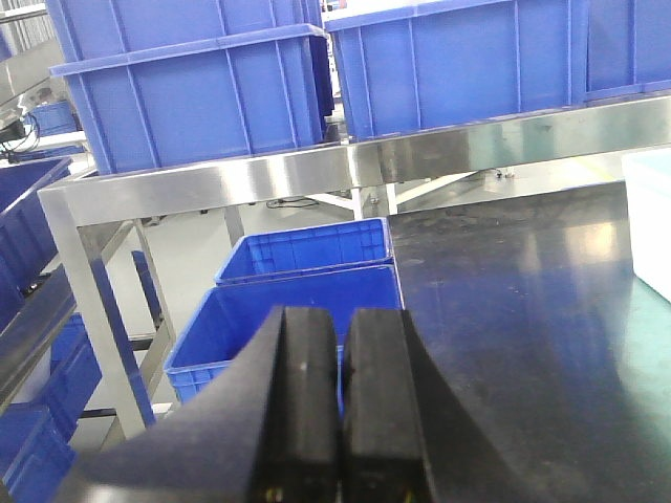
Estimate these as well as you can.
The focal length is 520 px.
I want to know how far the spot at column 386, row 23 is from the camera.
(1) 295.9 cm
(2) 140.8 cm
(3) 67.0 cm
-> 3
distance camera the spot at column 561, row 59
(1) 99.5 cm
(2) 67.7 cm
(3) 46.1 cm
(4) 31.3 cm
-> 2
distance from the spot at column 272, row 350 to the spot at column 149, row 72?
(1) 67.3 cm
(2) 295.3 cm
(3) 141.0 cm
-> 1
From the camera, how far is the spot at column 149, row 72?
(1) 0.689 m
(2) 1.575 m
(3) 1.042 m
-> 1
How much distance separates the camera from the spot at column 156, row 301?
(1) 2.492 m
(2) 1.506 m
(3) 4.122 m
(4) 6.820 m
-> 2
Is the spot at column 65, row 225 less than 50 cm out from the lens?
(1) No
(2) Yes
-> 1
